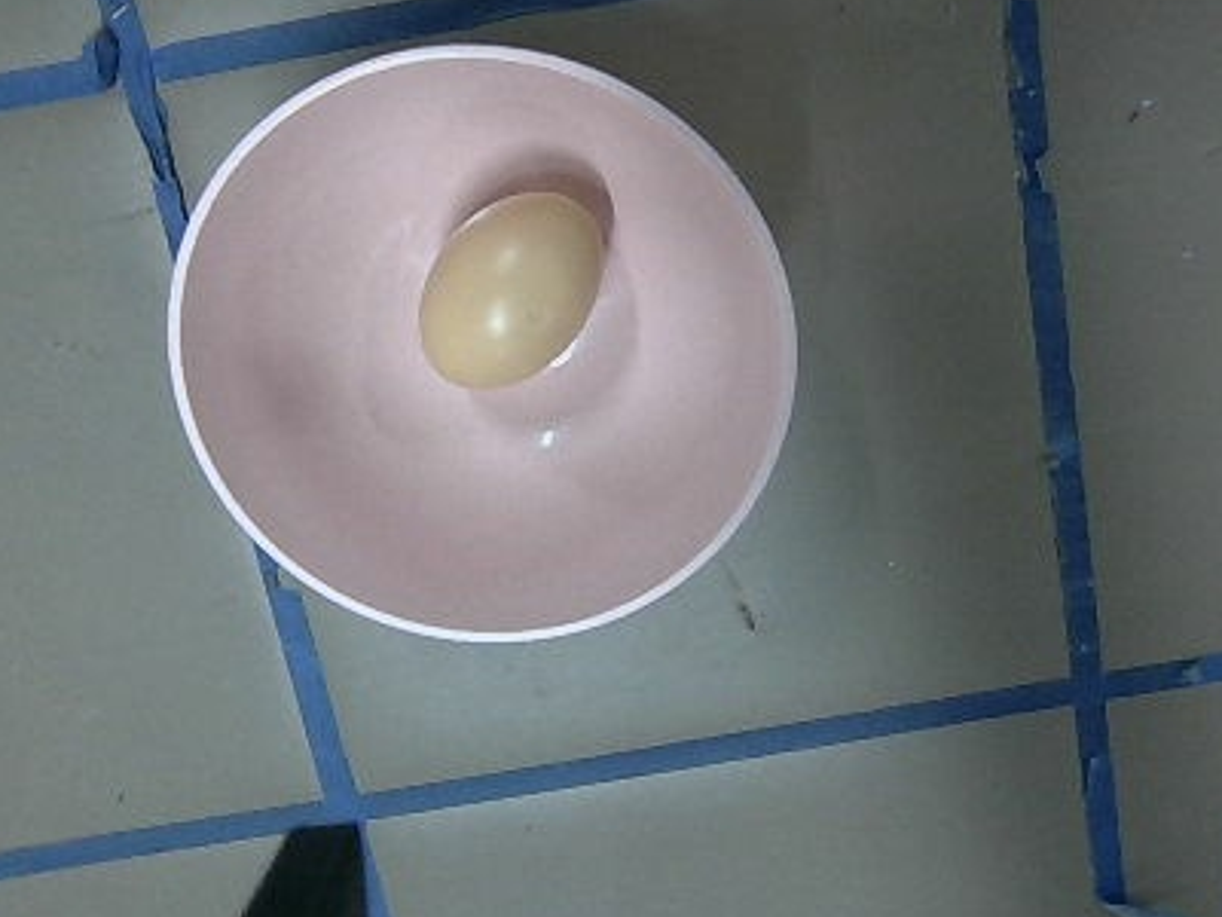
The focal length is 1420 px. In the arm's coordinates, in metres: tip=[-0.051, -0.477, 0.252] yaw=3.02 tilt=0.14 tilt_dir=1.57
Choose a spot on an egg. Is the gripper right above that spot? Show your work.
Egg: pixel (517, 279)
Where the gripper would land: (716, 371)
Gap right in the picture ≈ -0.050 m
Gap up in the picture ≈ 0.024 m
Picture right, in the arm's axes = (cos(yaw), sin(yaw)) = (cos(3.02), sin(3.02)) = (-0.993, 0.121)
Picture up, in the arm's axes = (-sin(yaw), cos(yaw)) = (-0.121, -0.993)
Move = gap right * picture right + gap up * picture up = -0.050 * (-0.993, 0.121) + 0.024 * (-0.121, -0.993) = (0.047, -0.030) m
Target = tip + move = (-0.051, -0.477) + (0.047, -0.030) = (-0.004, -0.507) m
Distance to move = sqrt(0.047^2 + (-0.030)^2) = 0.056 m
Lined up (within 0.02 m)? 0.056 >= 0.02, so no
